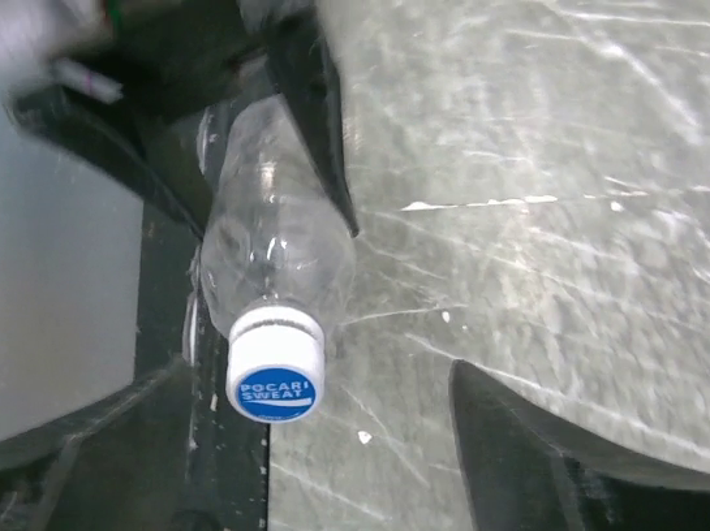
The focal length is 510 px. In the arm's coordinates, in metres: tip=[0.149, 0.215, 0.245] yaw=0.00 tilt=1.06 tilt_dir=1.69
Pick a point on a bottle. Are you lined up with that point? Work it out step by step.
Bottle: pixel (279, 257)
Where the gripper would land if it went straight down: (324, 374)
Error right in the picture ≈ -0.022 m
Error up in the picture ≈ 0.042 m
Picture right, in the arm's axes = (cos(yaw), sin(yaw)) = (cos(0.00), sin(0.00)) = (1.000, 0.000)
Picture up, in the arm's axes = (-sin(yaw), cos(yaw)) = (0.000, 1.000)
Move = error right * picture right + error up * picture up = -0.022 * (1.000, 0.000) + 0.042 * (0.000, 1.000) = (-0.022, 0.042) m
Target = tip + move = (0.149, 0.215) + (-0.022, 0.042) = (0.127, 0.257) m
Length of the move = sqrt((-0.022)^2 + 0.042^2) = 0.047 m
Lined up (within 0.02 m)? 0.047 >= 0.02, so no
